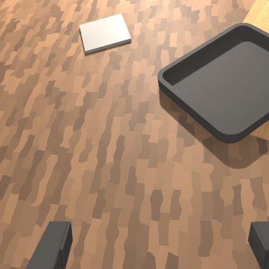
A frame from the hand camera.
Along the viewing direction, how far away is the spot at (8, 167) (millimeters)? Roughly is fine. 407
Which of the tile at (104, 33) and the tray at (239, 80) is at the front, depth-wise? tray
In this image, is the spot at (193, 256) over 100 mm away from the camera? Yes.
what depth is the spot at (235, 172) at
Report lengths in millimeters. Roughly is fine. 354
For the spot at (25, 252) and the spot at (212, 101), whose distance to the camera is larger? spot at (212, 101)
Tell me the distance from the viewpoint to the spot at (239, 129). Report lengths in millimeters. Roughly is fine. 363
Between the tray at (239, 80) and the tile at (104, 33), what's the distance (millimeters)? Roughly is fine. 240
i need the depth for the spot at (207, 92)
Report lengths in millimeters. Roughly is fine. 424
